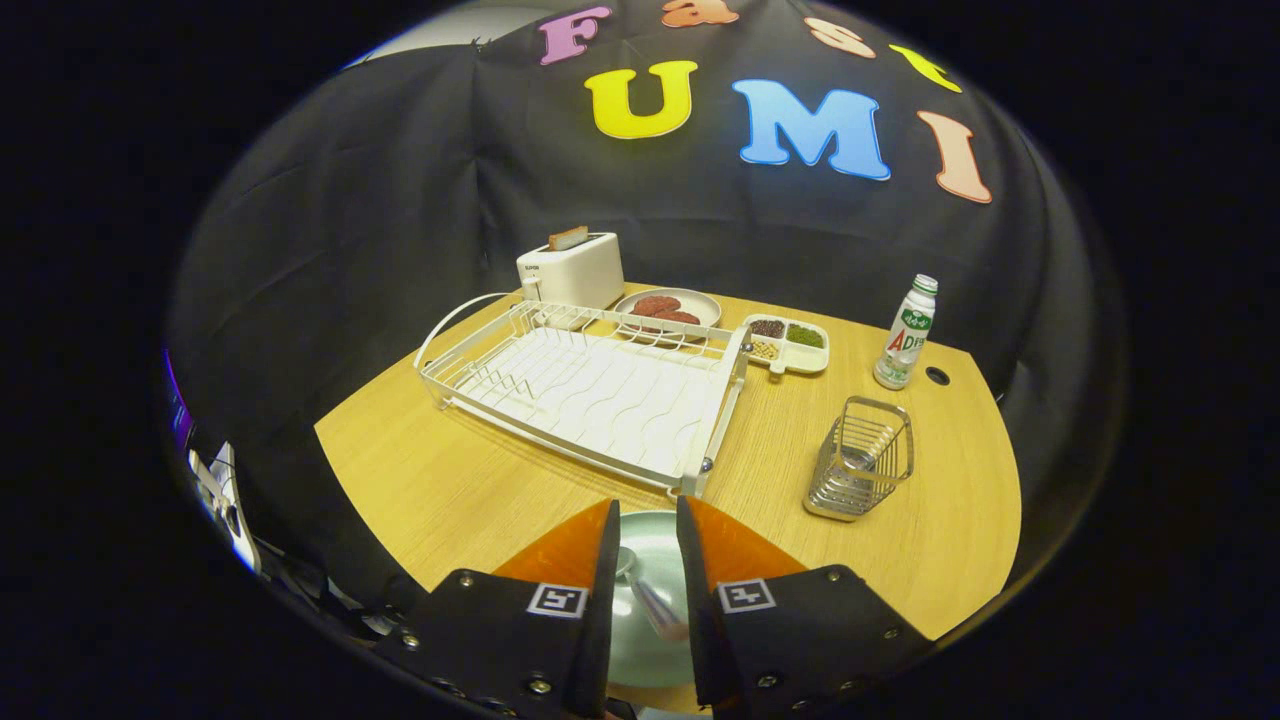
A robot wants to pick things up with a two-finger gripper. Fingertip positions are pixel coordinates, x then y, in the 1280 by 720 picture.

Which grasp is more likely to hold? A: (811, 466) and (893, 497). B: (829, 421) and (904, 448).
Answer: B

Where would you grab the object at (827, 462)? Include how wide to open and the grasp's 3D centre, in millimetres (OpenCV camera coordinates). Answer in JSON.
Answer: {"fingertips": [[826, 433], [905, 454]], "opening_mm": 90, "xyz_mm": [201, 75, 247]}

